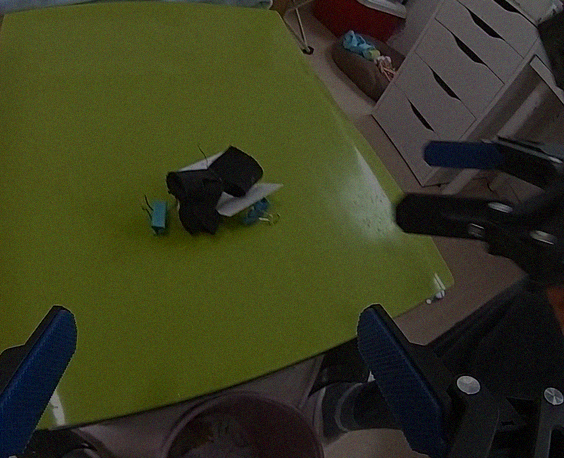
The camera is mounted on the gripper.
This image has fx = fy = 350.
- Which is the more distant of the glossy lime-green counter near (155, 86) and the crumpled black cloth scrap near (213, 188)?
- The glossy lime-green counter
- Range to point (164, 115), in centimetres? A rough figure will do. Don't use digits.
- Thirty-four centimetres
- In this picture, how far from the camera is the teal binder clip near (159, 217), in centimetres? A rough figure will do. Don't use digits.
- Twenty-six centimetres
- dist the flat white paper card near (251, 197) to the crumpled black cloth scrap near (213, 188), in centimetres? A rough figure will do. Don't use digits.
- Four centimetres
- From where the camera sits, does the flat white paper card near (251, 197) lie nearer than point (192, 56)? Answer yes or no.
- Yes
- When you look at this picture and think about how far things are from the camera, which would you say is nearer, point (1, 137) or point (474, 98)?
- Point (1, 137)
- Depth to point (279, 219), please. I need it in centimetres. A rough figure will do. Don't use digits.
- Thirty-three centimetres
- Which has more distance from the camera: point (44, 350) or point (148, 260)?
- Point (148, 260)
